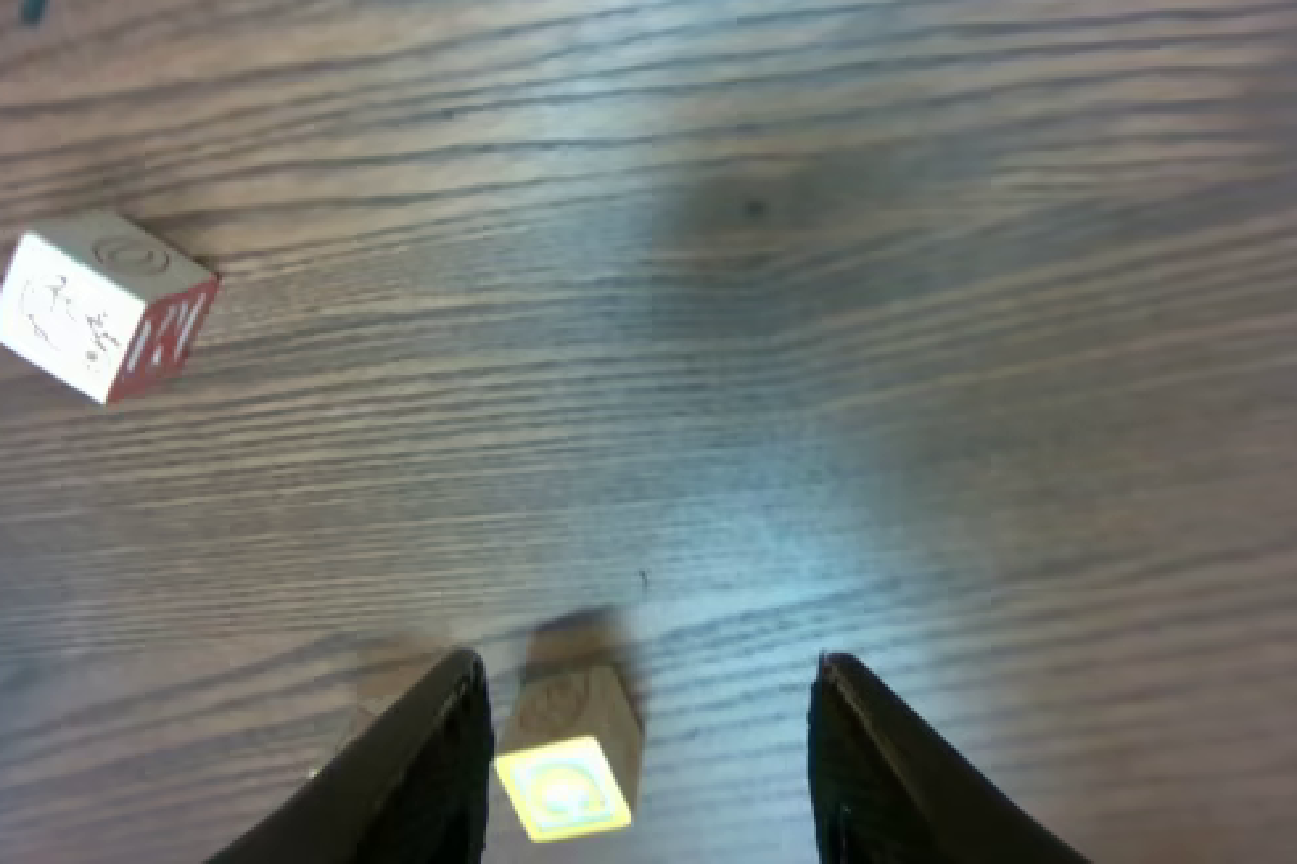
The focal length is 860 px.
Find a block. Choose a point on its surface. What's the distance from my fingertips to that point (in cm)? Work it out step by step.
Where the fingertips would meet: at (643, 699), depth ≈ 9.5 cm
Block: at (104, 299), depth ≈ 19.1 cm
Ahead = object depth - fingertip depth = 19.1 - 9.5 = 9.6 cm
Right of the fingertips ≈ -12.1 cm
Down from the fingertips ≈ -5.4 cm
Total distance = sqrt(ahead^2 + right^2 + down^2) = sqrt(9.6^2 + (-12.1)^2 + (-5.4)^2) = 16.4 cm
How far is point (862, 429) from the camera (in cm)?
21.6
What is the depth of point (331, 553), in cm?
24.4
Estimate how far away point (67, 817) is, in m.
0.290
